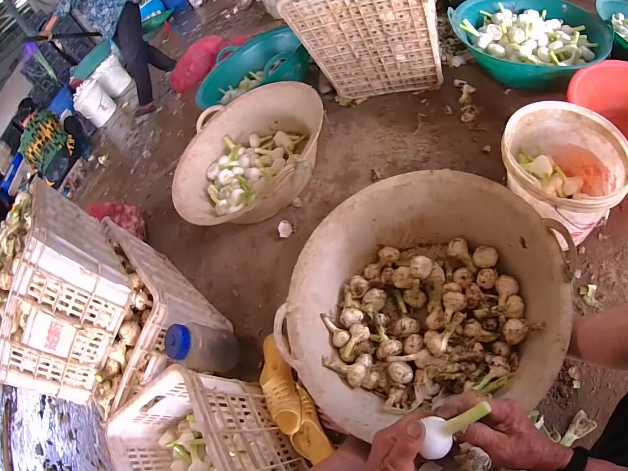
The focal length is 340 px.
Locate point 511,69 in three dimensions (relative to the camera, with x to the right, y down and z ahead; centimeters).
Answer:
(52.9, -50.8, 77.3)

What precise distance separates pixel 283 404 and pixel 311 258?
0.318 m

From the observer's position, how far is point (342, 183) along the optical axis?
96.9 centimetres

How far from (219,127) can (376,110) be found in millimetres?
569

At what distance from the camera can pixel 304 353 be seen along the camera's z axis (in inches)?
23.89

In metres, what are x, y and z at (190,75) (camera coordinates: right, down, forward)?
(-0.874, -1.043, 1.954)

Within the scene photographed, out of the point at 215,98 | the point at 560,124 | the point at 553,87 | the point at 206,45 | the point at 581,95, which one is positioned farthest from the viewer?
the point at 206,45

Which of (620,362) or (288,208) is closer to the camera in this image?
(620,362)

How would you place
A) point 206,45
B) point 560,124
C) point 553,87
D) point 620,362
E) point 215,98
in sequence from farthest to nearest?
point 206,45
point 215,98
point 553,87
point 560,124
point 620,362

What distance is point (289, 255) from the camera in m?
0.951

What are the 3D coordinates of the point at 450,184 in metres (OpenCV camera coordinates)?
(0.276, -0.111, 0.652)

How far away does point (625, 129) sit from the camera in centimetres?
64.5

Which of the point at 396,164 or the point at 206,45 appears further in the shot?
the point at 206,45

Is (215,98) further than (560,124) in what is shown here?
Yes

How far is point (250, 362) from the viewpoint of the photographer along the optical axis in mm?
856

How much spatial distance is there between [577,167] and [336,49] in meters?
0.722

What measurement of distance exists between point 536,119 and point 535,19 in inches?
27.49

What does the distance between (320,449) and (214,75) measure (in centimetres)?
153.0

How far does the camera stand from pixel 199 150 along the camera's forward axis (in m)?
1.157

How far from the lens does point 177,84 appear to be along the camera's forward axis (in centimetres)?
199.4

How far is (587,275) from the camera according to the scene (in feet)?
1.872

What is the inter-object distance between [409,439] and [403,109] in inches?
38.76

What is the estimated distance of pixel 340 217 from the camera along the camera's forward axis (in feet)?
2.356
